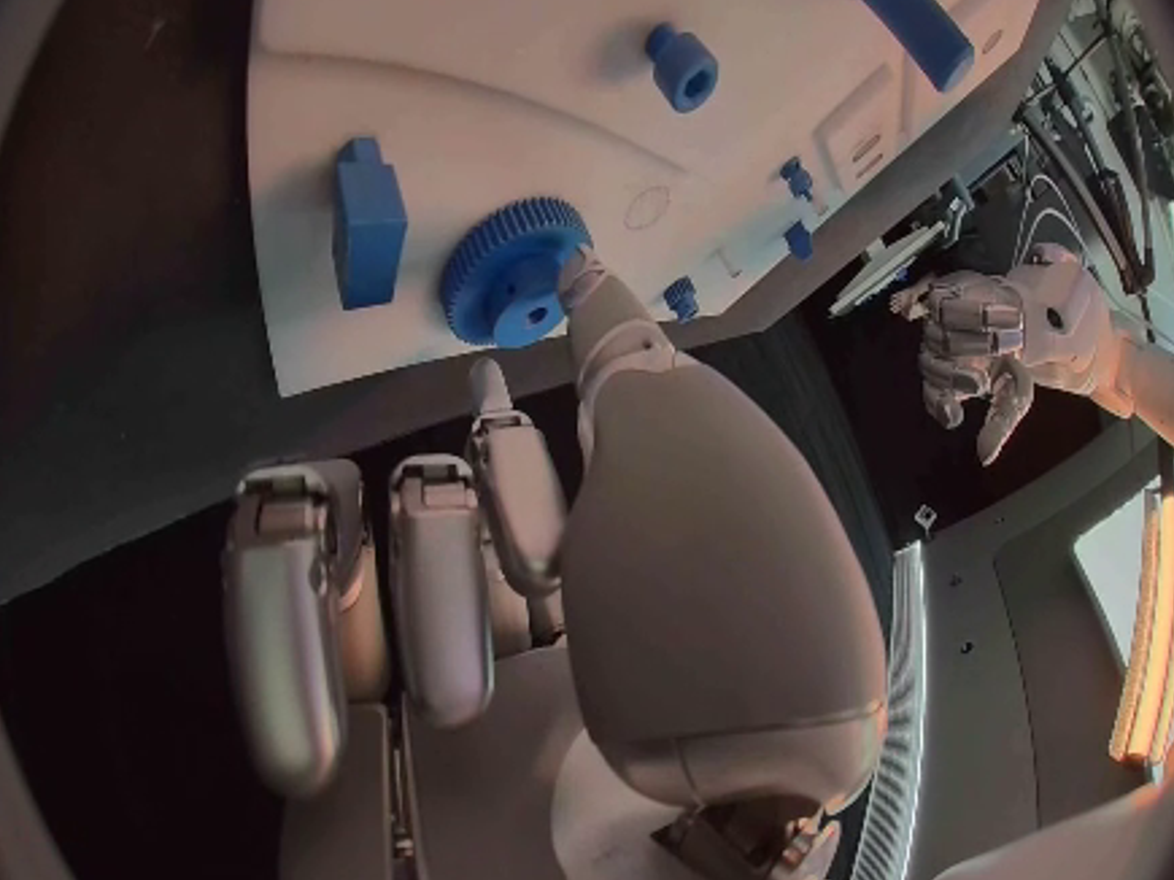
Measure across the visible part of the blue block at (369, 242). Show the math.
Physical size: about 3.1 cm
Opposite edges: (369, 139), (369, 306)
Size in the image = 306 - 139 = 167 px
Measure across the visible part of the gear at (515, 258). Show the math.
Physical size: about 5.0 cm
Opposite edges: (484, 344), (538, 197)
Size in the image = sqrt((538 - 484)^2 + (344 - 197)^2) = 157 px
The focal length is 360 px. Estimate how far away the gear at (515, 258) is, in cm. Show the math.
Depth = focal length * physical size / size in the image = 360 * 5.0 / 157 = 11.5 cm
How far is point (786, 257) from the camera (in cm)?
32.6
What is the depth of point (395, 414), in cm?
19.4
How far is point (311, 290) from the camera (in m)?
0.09
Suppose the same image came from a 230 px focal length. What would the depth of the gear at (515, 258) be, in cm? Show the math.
Depth = focal length * physical size / size in the image = 230 * 5.0 / 157 = 7.3 cm
